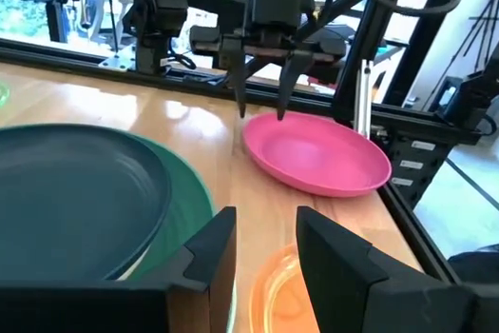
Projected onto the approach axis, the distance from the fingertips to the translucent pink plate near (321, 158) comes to 13 in.
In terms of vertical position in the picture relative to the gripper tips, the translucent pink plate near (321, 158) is further up.
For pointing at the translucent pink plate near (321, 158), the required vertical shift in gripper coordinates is down.
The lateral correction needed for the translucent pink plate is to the right.
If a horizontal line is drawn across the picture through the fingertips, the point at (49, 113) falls above it.
